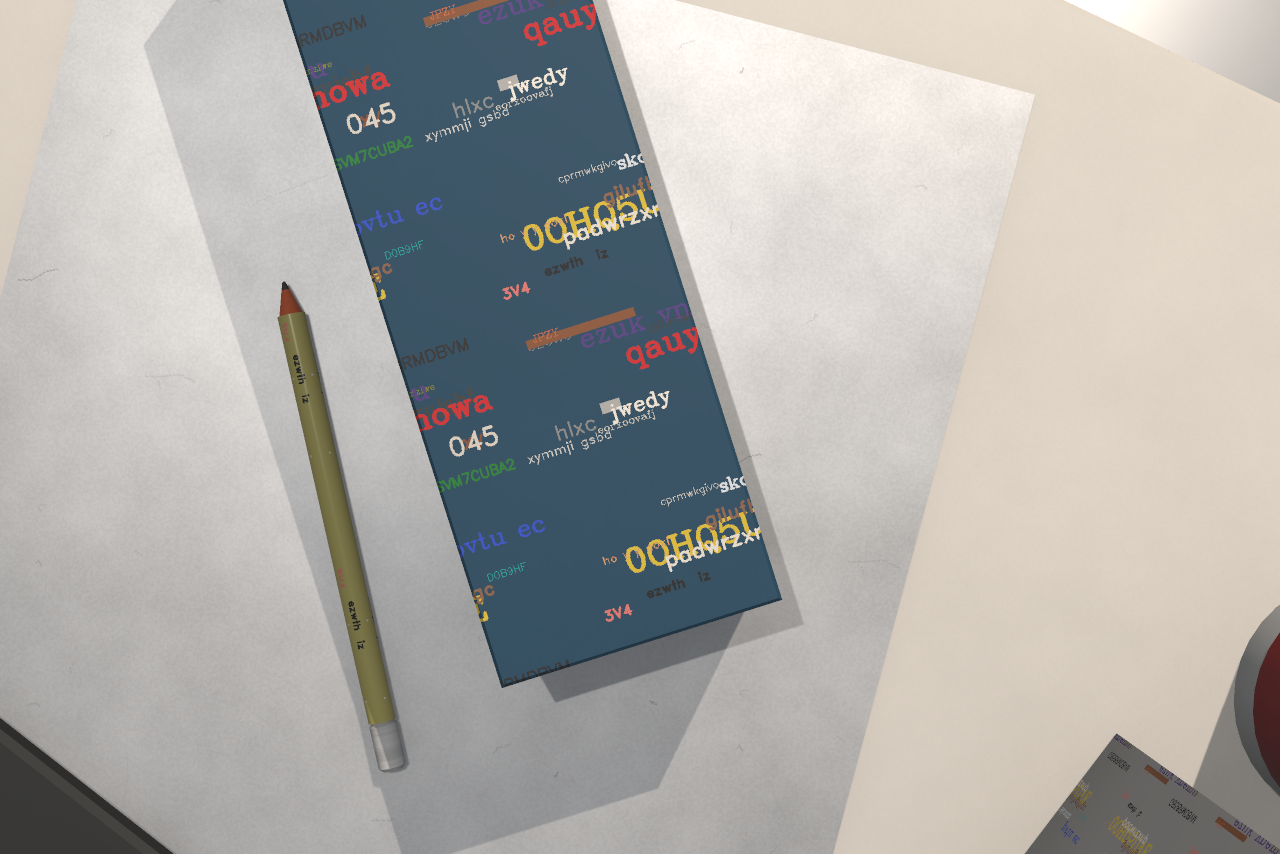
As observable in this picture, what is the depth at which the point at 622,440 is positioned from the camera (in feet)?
1.280

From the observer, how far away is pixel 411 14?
38.9cm

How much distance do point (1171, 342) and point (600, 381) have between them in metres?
0.168

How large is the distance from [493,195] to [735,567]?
0.103m

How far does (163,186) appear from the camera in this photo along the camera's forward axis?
1.499 feet

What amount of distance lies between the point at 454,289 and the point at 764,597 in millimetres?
101

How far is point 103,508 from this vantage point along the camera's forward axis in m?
0.458

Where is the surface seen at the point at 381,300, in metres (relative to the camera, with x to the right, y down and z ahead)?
(-0.060, -0.029, 0.390)

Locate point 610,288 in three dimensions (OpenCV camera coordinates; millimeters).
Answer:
(-7, -32, 390)

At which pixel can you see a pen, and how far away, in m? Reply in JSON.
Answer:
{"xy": [340, 533], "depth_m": 0.450}

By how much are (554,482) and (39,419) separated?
15.9 cm

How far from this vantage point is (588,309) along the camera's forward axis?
390 millimetres

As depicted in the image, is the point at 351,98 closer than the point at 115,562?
Yes

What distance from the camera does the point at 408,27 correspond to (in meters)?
0.389

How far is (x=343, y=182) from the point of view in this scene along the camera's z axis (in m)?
0.390

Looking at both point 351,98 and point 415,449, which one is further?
point 415,449

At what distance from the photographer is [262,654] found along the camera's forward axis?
1.504ft
